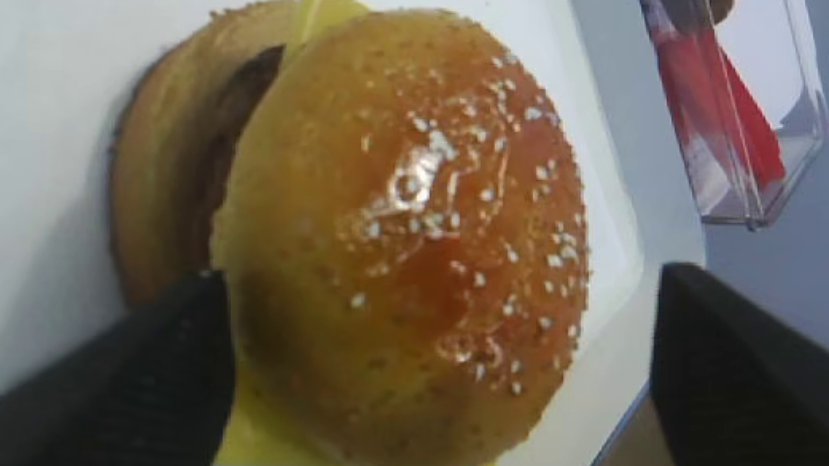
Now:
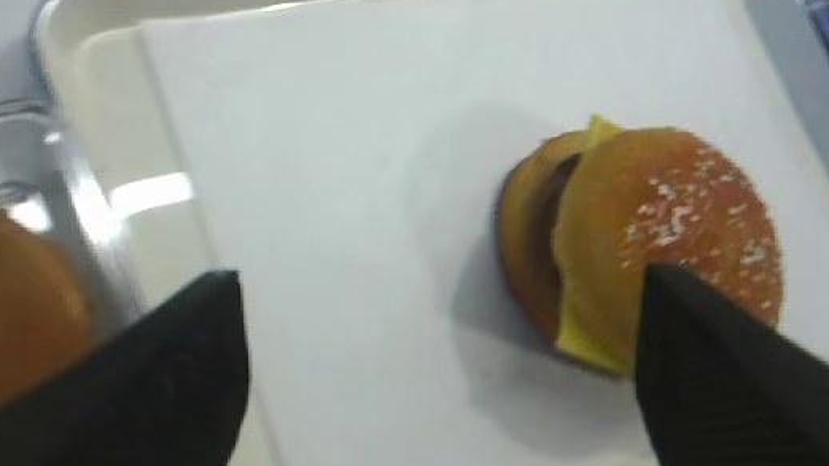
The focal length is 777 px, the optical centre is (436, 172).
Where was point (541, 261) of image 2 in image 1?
[197, 255]
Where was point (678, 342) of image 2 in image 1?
on the gripper
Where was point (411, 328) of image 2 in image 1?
out of view
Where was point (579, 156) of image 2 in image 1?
[280, 55]
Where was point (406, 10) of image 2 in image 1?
out of view
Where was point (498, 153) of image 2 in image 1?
[122, 30]
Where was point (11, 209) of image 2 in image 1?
out of view
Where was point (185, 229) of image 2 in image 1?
out of view
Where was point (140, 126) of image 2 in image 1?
out of view
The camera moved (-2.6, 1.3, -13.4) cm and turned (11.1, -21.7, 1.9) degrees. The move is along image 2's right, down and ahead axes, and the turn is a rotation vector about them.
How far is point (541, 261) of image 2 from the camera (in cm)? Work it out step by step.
Match in image 1: (197, 255)
Lens distortion: small
Corrected for the turn = (197, 255) rotated by (-11.1, 21.7, -1.9) degrees = (501, 410)
Parallax in y = 410 − 261 = 149 px
Pixels from centre = 410 − 172 = 238 px
Depth = (focal length × move down − pixels from centre × move ahead) ÷ parallax = (777 × 1.3 − 238 × (-13.4)) ÷ 149 = (1010.1 − (-3189.2)) ÷ 149 = 4199.3 ÷ 149 = 28.2 cm
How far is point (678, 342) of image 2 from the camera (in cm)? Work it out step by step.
Match in image 1: it moves with the camera, so can't triangulate
Depth ≈ 10.5 cm
